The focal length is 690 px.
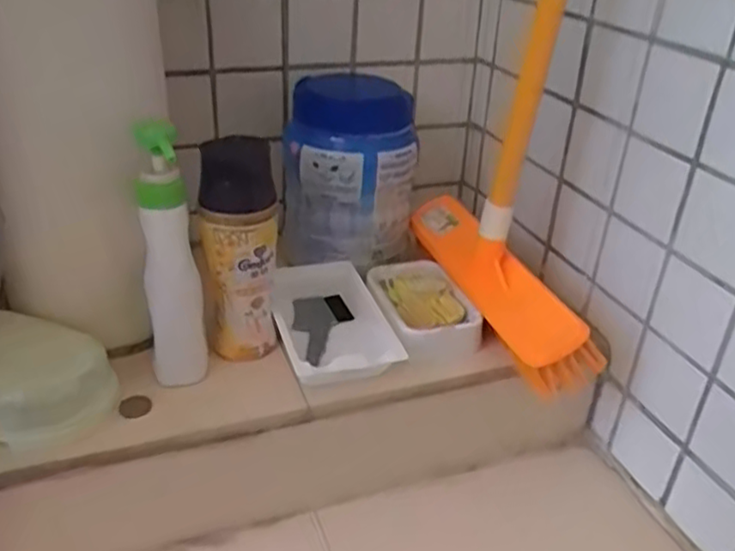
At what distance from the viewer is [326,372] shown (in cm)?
57.2

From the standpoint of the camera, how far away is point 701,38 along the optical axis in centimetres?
51.8

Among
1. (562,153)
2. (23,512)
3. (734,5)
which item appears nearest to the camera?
(734,5)

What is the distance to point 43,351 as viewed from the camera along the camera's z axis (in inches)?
22.80

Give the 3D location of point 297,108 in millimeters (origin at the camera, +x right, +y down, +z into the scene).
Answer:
(-76, -180, 741)

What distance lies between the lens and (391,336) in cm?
60.5

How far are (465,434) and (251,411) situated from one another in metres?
0.23

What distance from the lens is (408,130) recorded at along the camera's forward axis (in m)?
0.69

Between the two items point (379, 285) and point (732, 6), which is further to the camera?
point (379, 285)

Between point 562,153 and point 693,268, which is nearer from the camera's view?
point 693,268

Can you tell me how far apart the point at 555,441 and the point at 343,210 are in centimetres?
32.7

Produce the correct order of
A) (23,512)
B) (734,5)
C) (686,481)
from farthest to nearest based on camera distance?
(686,481)
(23,512)
(734,5)

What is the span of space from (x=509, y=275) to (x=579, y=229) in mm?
104

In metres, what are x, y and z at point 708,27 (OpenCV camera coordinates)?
(0.254, -0.185, 0.510)

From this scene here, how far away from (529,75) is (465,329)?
0.759ft

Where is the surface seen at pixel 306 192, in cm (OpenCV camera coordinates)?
(-6.3, -8.5, 70.7)

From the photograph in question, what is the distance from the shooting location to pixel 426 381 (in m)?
0.60

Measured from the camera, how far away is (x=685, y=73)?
54.2 cm

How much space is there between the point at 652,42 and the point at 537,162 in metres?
0.17

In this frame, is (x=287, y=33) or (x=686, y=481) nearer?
(x=686, y=481)

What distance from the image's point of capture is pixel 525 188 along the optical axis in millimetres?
744

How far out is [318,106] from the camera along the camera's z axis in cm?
71.2

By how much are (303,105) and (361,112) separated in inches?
3.56
